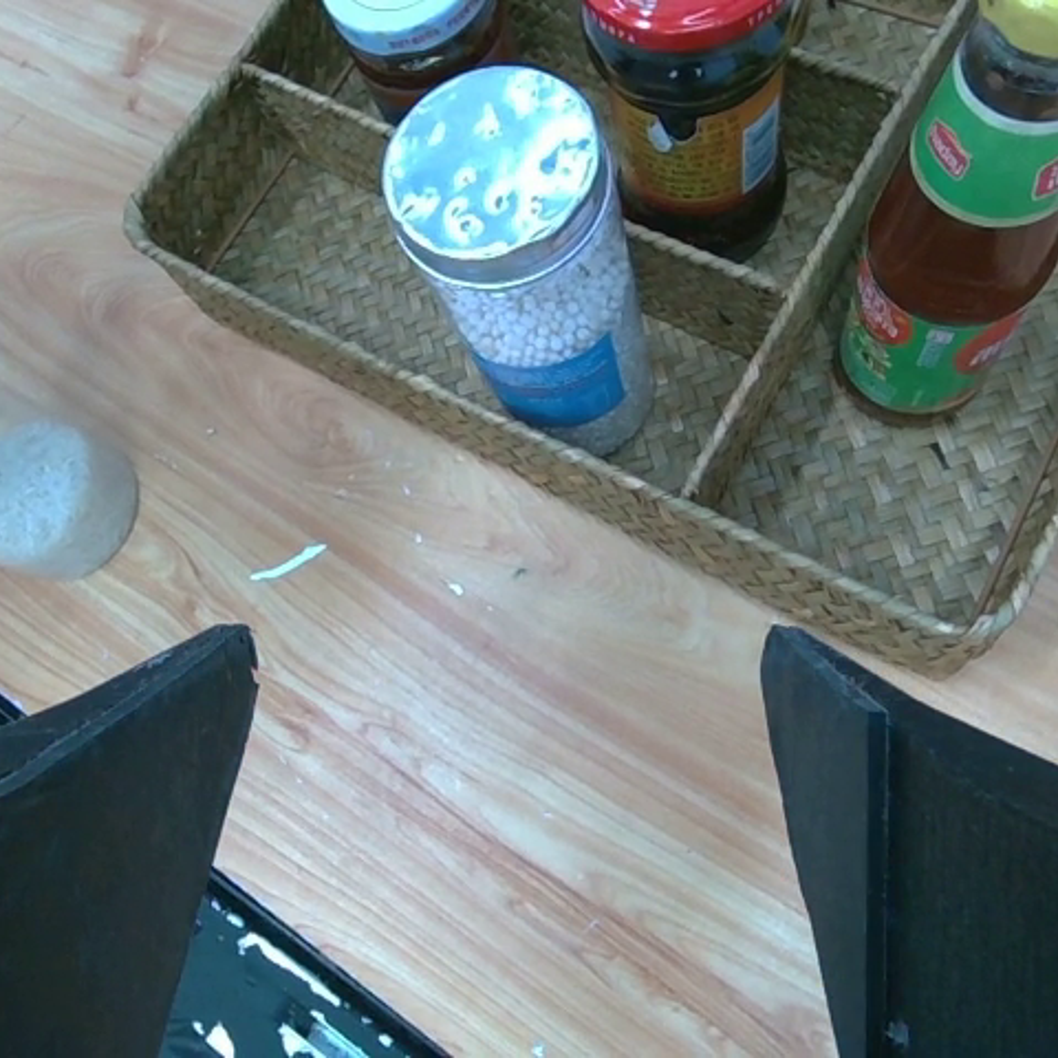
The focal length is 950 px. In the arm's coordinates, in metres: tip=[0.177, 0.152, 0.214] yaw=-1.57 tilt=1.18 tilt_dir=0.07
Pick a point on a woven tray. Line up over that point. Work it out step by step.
Woven tray: at (878, 527)
Spot straight below the gripper: (627, 749)
Offset right in the picture ≈ 0.094 m
Offset up in the picture ≈ 0.077 m
Picture right, in the arm's axes = (cos(yaw), sin(yaw)) = (cos(-1.57), sin(-1.57)) = (0.001, -1.000)
Picture up, in the arm's axes = (-sin(yaw), cos(yaw)) = (1.000, 0.001)
Move = offset right × picture right + offset up × picture up = 0.094 × (0.001, -1.000) + 0.077 × (1.000, 0.001) = (0.077, -0.094) m
New position = tip + move = (0.177, 0.152) + (0.077, -0.094) = (0.254, 0.058) m
Distance to move = √(0.077² + (-0.094)²) = 0.122 m
Lined up to begin with (within 0.02 m)? 0.122 ≥ 0.02, so no
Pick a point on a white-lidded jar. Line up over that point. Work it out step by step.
White-lidded jar: at (501, 203)
Spot straight below the gripper: (627, 749)
Offset right in the picture ≈ -0.013 m
Offset up in the picture ≈ 0.119 m
Picture right, in the arm's axes = (cos(yaw), sin(yaw)) = (cos(-1.57), sin(-1.57)) = (0.001, -1.000)
Picture up, in the arm's axes = (-sin(yaw), cos(yaw)) = (1.000, 0.001)
Move = offset right × picture right + offset up × picture up = -0.013 × (0.001, -1.000) + 0.119 × (1.000, 0.001) = (0.119, 0.013) m
New position = tip + move = (0.177, 0.152) + (0.119, 0.013) = (0.296, 0.165) m
Distance to move = √(0.119² + 0.013²) = 0.120 m
Lined up to begin with (within 0.02 m)? 0.120 ≥ 0.02, so no
